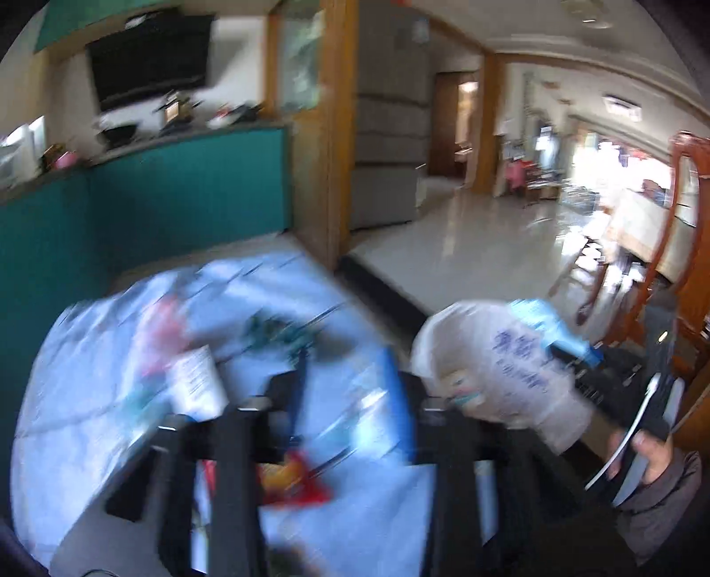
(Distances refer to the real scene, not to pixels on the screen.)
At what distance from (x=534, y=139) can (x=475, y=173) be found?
185.6 centimetres

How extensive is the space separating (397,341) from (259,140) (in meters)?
1.376

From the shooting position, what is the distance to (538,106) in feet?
10.834

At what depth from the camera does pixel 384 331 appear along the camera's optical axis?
1.069 m

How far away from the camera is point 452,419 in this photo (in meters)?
0.071

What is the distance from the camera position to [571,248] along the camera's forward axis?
208.8 centimetres

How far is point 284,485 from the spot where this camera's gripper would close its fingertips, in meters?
0.132

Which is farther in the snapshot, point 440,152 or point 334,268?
point 440,152

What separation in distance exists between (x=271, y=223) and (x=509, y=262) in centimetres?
169.2

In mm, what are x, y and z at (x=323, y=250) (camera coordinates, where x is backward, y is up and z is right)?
(-1471, 189, -115)

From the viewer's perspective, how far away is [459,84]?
11.269 ft

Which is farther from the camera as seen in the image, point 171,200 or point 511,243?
point 511,243

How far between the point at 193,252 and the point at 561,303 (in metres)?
2.322

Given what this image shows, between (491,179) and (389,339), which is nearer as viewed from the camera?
(389,339)

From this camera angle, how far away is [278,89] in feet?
4.922

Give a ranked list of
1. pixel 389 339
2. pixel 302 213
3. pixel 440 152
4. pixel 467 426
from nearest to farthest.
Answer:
pixel 467 426 < pixel 389 339 < pixel 302 213 < pixel 440 152

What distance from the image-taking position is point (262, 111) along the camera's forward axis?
1.722 meters

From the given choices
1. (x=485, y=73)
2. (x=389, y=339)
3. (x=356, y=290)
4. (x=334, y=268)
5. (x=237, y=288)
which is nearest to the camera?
(x=237, y=288)

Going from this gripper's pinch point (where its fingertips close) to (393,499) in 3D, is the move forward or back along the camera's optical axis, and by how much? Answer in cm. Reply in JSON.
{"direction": "forward", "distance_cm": 3.1}

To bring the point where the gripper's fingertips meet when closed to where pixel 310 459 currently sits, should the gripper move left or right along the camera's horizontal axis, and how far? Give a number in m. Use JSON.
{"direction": "left", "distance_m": 0.028}

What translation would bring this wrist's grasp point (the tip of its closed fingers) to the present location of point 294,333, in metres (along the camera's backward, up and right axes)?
(-0.135, -0.012, -0.049)

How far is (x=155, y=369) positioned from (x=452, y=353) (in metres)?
0.432

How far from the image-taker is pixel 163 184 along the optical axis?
4.098 feet

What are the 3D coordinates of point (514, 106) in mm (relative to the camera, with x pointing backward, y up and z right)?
(-3044, 2891, 2745)

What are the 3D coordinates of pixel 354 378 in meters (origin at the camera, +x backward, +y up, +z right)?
(-0.273, -0.097, 0.010)

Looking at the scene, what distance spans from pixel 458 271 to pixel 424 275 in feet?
0.815

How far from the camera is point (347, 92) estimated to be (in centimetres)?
104.8
